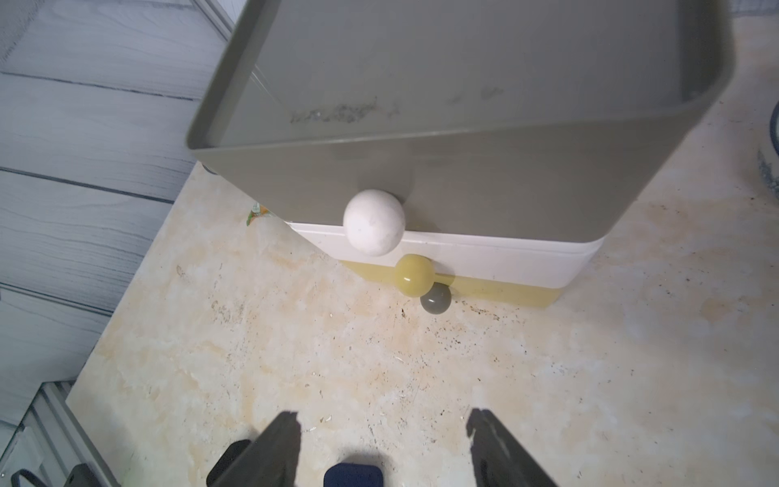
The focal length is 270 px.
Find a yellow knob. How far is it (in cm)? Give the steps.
Location: (415, 272)
Edges: (410, 296), (417, 255)
Size in pixels = sqrt((417 - 410)^2 + (296 - 255)^2) = 42 px
Actual size: about 2.8 cm
Distance from the camera = focal length * actual size / size in pixels = 270 * 2.8 / 42 = 18.0 cm
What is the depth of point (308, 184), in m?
0.136
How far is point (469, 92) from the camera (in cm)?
9.1
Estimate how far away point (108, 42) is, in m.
0.454
